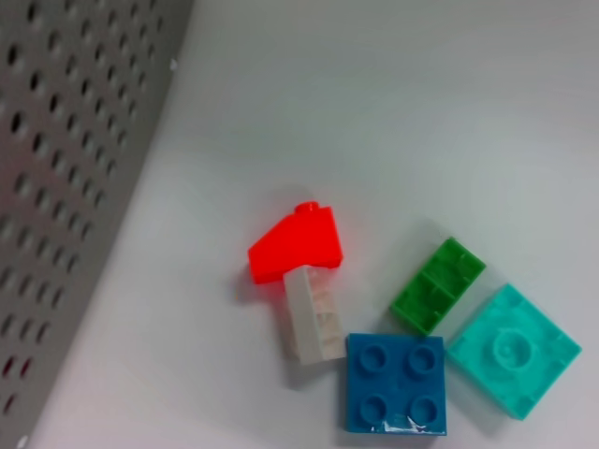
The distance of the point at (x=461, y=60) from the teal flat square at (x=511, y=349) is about 11 centimeters.
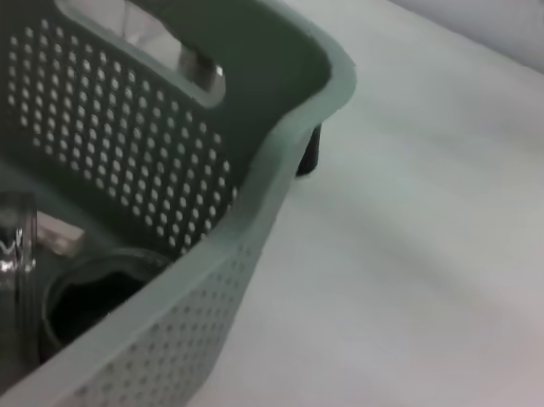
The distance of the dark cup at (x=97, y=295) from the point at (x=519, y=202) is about 37 centimeters.
